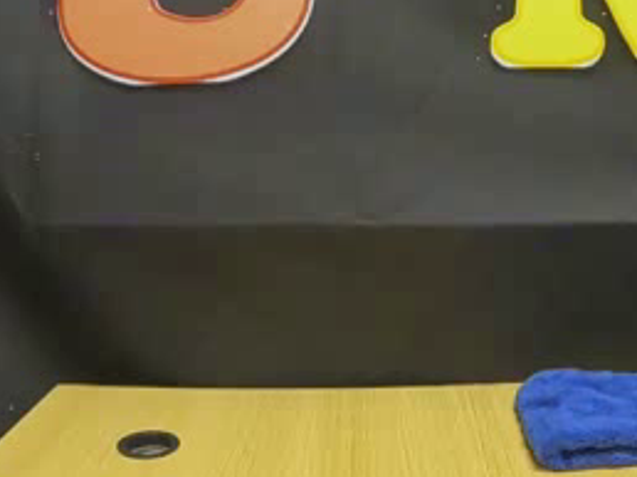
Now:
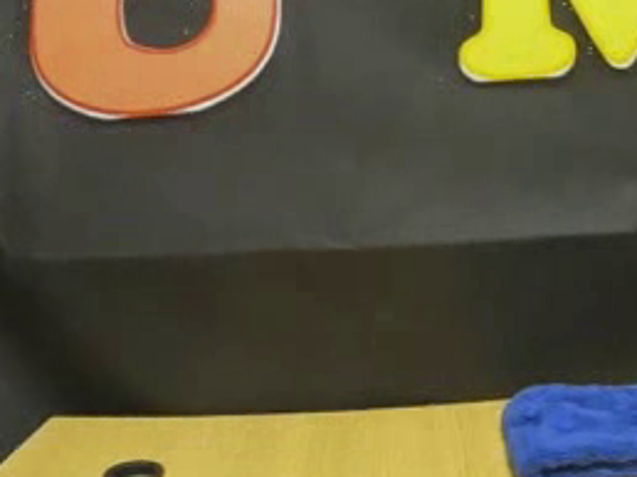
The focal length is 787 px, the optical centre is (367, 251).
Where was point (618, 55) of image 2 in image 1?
out of view
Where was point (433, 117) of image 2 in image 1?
[460, 100]
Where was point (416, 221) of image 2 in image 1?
[439, 202]
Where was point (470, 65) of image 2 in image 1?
[500, 51]
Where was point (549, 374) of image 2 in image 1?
[563, 359]
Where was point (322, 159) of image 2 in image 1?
[348, 137]
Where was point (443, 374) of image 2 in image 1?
[458, 355]
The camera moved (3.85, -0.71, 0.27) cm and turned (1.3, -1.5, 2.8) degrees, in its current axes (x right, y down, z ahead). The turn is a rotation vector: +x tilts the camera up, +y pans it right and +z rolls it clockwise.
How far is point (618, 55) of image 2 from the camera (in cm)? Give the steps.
In image 1: out of view, so can't triangulate
Depth ≈ 69.6 cm
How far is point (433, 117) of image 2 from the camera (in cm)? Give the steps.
In image 1: (460, 100)
Lens distortion: too large to triangulate
Depth ≈ 71.7 cm
